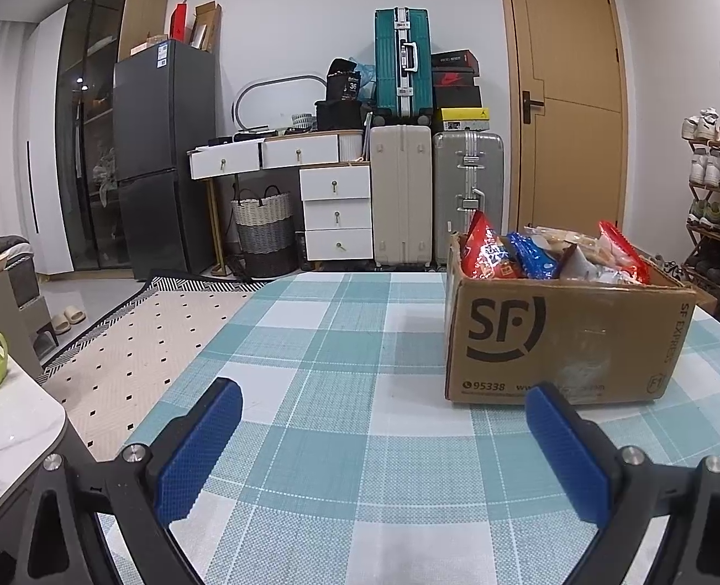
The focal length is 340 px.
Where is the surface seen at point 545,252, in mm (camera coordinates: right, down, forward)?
(163, -35, 267)

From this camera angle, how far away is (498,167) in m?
1.537

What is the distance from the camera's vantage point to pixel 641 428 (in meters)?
0.195

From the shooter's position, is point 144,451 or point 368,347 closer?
point 144,451

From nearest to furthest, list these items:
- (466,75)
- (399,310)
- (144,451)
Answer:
(144,451)
(399,310)
(466,75)

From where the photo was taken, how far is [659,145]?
57.16 inches

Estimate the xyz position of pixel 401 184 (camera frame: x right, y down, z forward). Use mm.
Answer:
(205, -546, 1649)

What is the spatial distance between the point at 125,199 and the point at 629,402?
2.392 meters

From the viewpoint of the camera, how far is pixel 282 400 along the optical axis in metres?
0.289

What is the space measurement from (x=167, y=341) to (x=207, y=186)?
37.00 inches

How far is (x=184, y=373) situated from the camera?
1.079 ft

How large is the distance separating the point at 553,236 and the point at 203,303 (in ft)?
5.595

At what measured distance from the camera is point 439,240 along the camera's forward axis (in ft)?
5.689

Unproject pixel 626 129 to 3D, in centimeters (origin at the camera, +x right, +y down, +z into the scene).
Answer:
(194.9, -120.8, 171.6)

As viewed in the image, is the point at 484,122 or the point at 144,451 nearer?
the point at 144,451

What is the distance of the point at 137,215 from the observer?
1757 mm

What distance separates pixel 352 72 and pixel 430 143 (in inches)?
22.52

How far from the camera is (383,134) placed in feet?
5.103

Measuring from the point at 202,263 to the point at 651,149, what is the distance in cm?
313.3

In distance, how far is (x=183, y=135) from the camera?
1.636m

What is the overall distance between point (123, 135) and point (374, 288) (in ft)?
6.754

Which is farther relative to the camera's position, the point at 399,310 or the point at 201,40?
the point at 201,40

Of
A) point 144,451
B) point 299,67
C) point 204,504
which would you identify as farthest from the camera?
point 299,67
